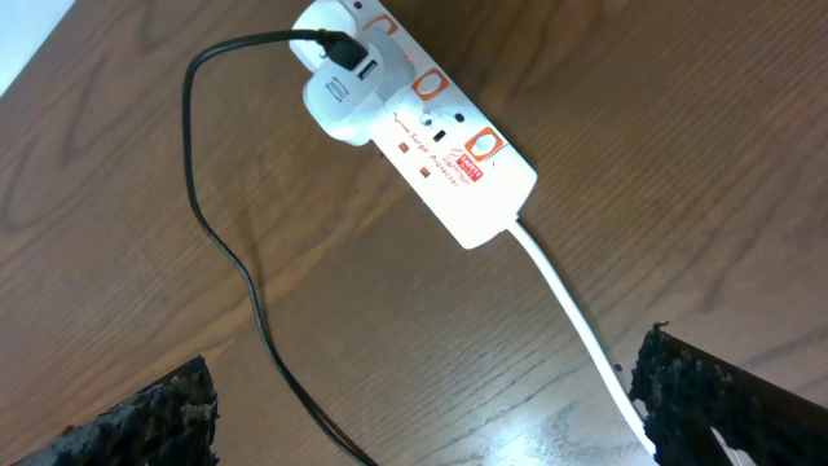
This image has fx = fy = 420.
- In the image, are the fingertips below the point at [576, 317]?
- Yes.
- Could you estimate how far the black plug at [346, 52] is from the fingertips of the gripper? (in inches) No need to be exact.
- Something like 8 inches.
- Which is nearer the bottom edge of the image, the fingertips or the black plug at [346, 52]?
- The fingertips are closer to the bottom edge than the black plug at [346, 52].
